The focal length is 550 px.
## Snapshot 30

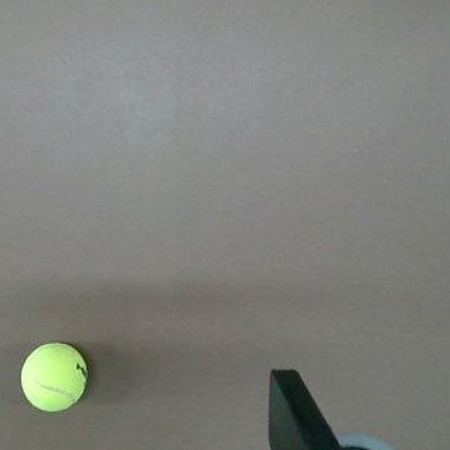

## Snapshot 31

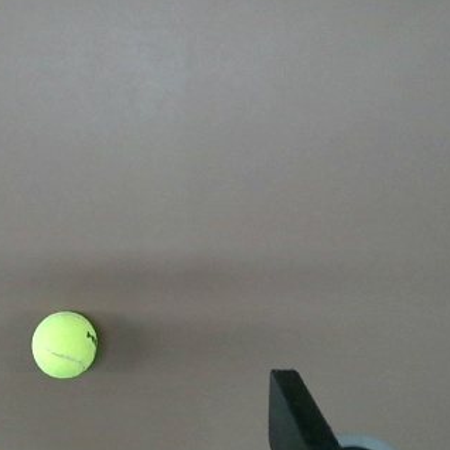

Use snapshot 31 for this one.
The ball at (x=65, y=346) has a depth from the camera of fifty-three centimetres.
